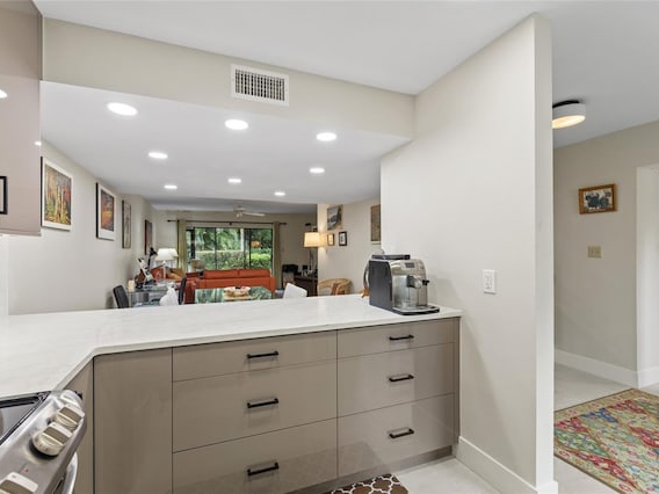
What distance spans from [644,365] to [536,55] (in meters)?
3.19

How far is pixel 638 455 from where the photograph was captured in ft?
6.81

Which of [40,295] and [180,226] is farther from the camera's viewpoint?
[180,226]

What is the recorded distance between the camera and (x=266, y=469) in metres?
1.57

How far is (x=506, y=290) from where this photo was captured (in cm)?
177

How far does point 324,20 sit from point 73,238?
287 cm

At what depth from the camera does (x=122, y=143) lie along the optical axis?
2523 mm

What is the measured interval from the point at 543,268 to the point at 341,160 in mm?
1986

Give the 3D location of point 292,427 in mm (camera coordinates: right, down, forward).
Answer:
(-183, 898, 1633)

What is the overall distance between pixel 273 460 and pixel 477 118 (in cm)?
215

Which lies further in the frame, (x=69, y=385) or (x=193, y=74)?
(x=193, y=74)

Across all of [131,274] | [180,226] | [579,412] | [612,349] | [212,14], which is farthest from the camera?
[180,226]

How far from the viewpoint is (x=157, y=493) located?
1403 millimetres

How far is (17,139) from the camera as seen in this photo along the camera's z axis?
1365 millimetres

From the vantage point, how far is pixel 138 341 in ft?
4.52

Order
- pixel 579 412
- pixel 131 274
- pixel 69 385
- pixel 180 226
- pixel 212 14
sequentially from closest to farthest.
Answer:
pixel 69 385 → pixel 212 14 → pixel 579 412 → pixel 131 274 → pixel 180 226

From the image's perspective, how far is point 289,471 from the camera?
1.63m

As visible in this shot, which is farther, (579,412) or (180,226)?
(180,226)

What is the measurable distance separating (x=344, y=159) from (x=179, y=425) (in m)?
2.42

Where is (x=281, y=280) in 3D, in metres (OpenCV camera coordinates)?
(-1.54, 1.05, 10.41)

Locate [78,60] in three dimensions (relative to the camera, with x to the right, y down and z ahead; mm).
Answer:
(-1270, -940, 1645)

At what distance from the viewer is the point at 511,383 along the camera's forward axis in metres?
1.74

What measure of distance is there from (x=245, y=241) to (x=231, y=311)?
28.7 ft
